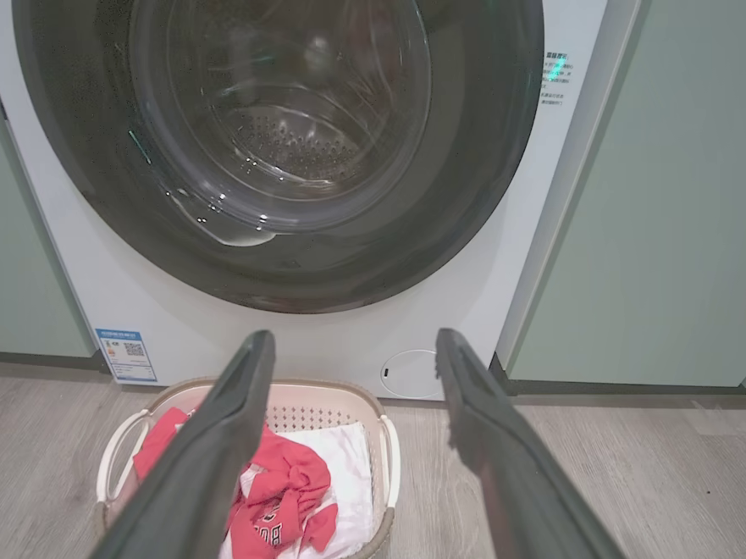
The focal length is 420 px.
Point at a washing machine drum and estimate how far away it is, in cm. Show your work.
Pixel: (289, 134)
Opposite edges: (58, 156), (520, 156)
Apparent size = 520 − 58 = 462 px
Actual size ≈ 47.0 cm
Distance from the camera = focal length × actual size / apparent size = 420 × 47.0 / 462 = 42.7 cm
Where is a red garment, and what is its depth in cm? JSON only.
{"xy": [270, 513], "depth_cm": 43.2}
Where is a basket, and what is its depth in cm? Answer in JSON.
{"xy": [312, 405], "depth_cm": 56.9}
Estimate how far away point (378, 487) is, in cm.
49.2
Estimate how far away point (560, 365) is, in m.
0.651
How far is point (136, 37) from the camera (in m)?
0.400
